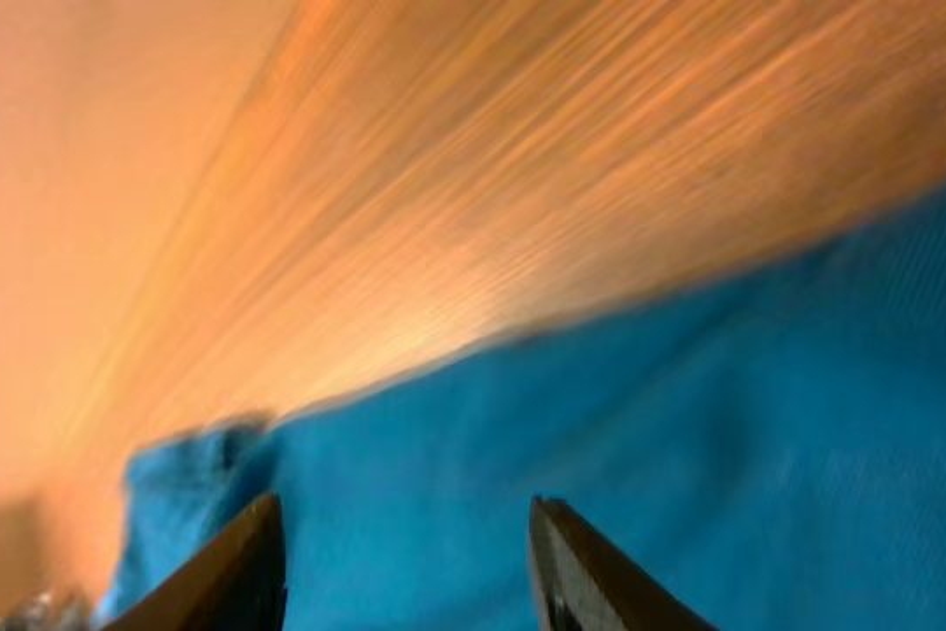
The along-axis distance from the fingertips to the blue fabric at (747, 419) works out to 45 millimeters.
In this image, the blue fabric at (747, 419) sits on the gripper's right.
